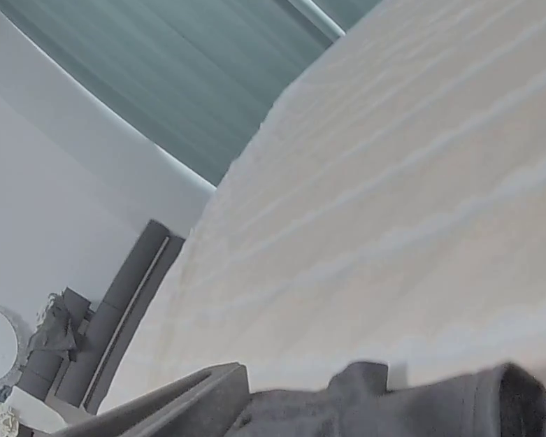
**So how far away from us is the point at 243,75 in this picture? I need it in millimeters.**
1871

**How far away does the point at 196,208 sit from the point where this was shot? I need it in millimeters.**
2637

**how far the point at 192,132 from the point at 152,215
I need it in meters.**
0.612

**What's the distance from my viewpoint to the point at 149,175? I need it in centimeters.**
254.7

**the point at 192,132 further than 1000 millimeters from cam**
yes

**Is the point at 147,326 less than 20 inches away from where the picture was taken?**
no

